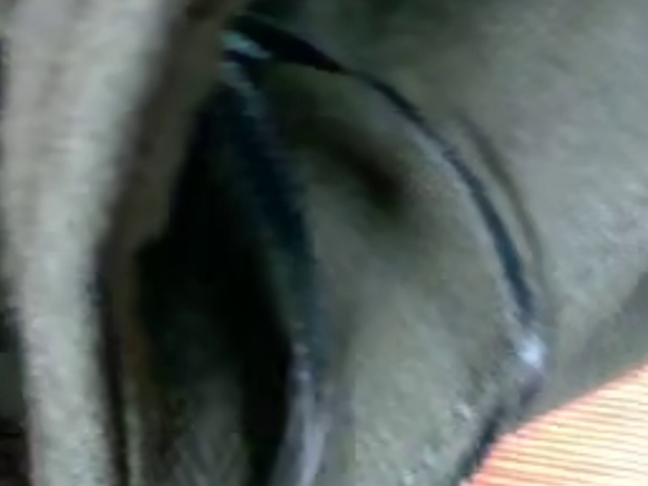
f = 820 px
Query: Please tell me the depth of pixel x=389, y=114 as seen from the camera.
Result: 5.5 inches
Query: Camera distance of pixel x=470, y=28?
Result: 5.9 inches
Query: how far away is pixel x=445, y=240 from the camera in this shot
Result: 5.5 inches
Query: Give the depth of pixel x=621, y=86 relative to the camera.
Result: 6.3 inches
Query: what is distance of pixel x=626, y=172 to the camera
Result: 6.3 inches
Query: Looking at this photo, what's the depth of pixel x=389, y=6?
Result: 5.8 inches
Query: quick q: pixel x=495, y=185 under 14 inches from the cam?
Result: Yes
